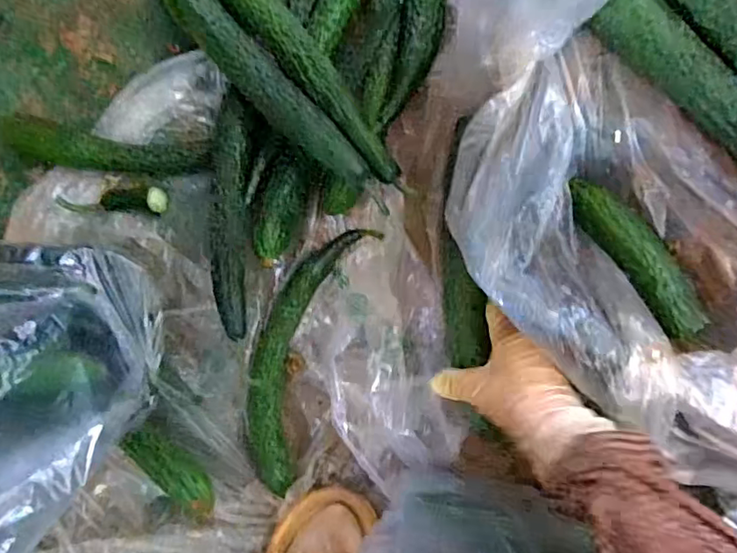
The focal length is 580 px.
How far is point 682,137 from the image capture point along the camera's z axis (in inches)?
16.06

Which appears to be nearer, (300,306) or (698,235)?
(698,235)

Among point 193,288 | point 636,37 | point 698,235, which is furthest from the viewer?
point 193,288

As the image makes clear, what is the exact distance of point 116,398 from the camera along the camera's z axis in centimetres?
45.1

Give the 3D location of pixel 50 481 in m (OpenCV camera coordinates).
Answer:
(-0.209, 0.135, 0.383)

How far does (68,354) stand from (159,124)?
28.1 centimetres

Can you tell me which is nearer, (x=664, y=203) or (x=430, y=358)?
(x=664, y=203)

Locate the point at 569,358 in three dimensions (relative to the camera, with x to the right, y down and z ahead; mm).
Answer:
(137, 55, 391)

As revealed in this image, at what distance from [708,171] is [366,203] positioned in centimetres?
28.7

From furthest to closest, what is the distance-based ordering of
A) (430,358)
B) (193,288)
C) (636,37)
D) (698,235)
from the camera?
1. (193,288)
2. (430,358)
3. (698,235)
4. (636,37)

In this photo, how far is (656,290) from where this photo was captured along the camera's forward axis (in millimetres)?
421

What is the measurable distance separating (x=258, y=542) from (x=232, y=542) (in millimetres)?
25

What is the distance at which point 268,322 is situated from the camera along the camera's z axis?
551 mm

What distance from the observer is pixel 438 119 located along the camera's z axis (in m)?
0.572

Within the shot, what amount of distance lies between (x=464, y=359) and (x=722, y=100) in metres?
0.258

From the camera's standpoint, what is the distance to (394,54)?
0.543 metres

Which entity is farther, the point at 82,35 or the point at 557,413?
the point at 82,35

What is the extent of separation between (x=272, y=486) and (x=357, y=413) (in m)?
0.105

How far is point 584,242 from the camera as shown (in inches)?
17.33

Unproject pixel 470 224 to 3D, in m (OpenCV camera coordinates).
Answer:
(0.072, -0.037, 0.408)

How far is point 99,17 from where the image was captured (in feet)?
1.974

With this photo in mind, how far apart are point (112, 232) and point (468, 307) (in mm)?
368

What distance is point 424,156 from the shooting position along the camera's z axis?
579mm
